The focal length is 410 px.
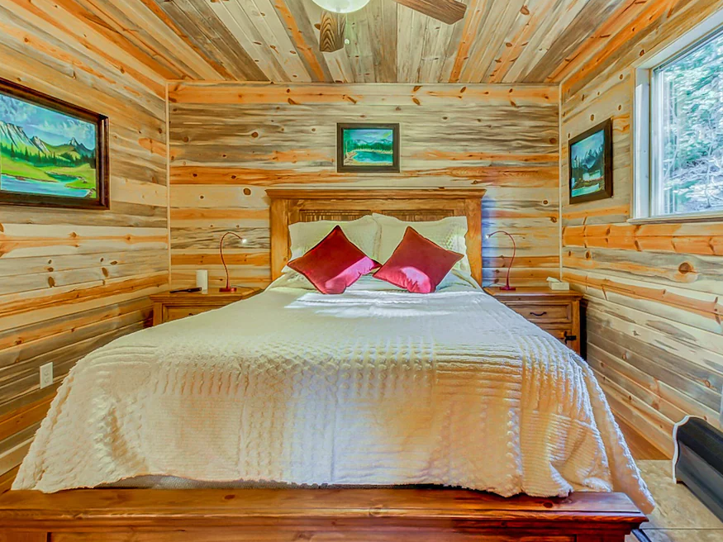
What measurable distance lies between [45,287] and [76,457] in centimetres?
150

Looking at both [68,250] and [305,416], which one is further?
[68,250]

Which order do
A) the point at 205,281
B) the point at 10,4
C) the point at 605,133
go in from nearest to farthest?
the point at 10,4
the point at 605,133
the point at 205,281

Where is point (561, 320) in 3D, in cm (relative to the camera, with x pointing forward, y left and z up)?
(297, -148, -37)

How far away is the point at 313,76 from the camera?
3356 mm

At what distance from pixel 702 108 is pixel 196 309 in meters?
3.37

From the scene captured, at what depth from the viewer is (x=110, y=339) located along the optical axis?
114 inches

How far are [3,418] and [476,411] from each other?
2.35 meters

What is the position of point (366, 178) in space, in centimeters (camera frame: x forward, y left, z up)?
(353, -5, 79)

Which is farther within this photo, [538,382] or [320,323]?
[320,323]

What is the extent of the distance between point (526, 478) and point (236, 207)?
122 inches

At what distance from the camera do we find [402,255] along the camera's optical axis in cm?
275

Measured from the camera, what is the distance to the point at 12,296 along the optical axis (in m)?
2.16

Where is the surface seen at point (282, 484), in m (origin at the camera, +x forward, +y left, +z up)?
(1.25, 0.24, -0.65)

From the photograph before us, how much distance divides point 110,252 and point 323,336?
7.29 feet

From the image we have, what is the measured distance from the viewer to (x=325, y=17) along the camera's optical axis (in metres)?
1.93

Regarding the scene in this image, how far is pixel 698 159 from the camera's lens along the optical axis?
6.76ft

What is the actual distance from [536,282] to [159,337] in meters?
3.06

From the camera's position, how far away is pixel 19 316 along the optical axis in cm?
219

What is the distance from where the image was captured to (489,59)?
9.79 feet

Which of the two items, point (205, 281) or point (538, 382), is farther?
point (205, 281)

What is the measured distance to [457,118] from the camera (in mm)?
3488

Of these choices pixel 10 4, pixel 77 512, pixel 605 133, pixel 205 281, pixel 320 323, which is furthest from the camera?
pixel 205 281
